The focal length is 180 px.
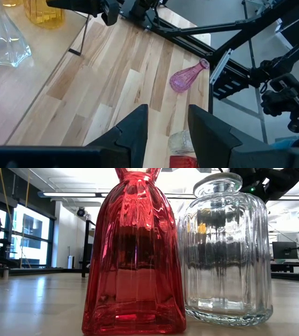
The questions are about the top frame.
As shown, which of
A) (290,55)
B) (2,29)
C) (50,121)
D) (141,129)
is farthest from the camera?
(290,55)

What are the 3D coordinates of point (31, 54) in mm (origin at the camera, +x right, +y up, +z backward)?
(-203, 50, -303)

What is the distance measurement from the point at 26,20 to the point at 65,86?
0.580 feet

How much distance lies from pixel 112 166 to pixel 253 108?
2.417m

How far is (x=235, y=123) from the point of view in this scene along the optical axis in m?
1.809

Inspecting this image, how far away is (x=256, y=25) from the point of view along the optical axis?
55.8cm

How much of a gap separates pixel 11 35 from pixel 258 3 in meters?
4.281

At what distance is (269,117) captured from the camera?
7.031 feet

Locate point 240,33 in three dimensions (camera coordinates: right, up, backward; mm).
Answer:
(319, 178, -598)

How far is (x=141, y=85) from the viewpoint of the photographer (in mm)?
550

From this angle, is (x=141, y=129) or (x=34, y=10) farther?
(x=34, y=10)

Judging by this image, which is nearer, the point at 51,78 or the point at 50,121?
the point at 50,121

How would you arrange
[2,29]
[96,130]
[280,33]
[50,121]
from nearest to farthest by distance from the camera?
1. [2,29]
2. [50,121]
3. [96,130]
4. [280,33]

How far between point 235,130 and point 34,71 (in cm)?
32.1

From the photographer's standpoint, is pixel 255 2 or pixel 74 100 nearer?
pixel 74 100

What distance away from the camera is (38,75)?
11.63 inches

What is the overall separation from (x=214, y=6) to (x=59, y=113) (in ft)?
10.020

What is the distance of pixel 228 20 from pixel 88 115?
9.917ft

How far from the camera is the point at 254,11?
3.482 meters

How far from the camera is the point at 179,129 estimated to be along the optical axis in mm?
542

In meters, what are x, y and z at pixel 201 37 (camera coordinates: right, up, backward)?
(0.235, 0.209, -0.780)

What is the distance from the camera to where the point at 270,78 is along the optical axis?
75.7 cm

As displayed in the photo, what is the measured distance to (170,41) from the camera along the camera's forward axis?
695 mm
